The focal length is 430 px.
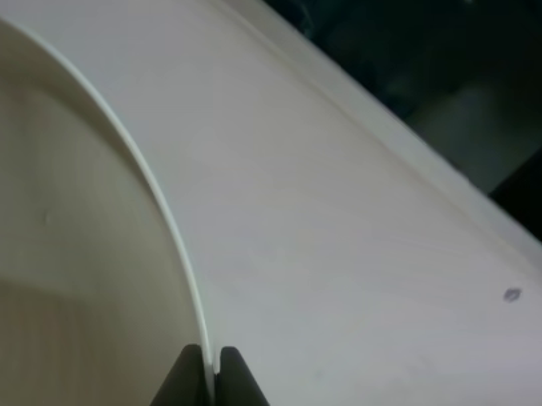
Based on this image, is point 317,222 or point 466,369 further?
point 466,369

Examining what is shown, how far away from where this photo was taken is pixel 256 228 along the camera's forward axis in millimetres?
492

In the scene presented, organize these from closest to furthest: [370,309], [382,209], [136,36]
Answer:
[136,36] < [382,209] < [370,309]

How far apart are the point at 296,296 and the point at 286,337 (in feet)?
0.209

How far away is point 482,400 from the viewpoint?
59.6 centimetres

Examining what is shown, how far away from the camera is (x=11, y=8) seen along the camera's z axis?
39.1 centimetres

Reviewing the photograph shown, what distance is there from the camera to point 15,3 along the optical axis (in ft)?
1.277

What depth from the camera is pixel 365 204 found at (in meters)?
0.485

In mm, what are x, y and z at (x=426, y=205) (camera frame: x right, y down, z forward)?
(163, 3, 488)

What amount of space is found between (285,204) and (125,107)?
0.655 feet

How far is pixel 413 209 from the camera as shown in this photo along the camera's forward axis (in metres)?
0.489

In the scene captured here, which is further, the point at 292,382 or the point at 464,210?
the point at 292,382

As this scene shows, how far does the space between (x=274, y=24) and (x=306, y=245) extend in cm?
23.7

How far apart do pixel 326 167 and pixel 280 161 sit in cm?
4.9

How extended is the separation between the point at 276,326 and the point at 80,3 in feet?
1.389

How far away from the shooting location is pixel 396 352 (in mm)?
563

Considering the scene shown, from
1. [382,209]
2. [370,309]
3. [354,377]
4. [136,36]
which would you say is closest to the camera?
[136,36]

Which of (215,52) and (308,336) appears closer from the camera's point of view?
(215,52)

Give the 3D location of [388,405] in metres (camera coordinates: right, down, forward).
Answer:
(0.154, 0.271, 0.599)

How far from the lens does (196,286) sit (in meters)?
0.520

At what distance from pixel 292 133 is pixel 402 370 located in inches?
13.50

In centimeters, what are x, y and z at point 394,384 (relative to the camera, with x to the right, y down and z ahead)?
(15.8, 23.6, 58.4)

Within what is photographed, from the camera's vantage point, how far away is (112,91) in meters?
0.426
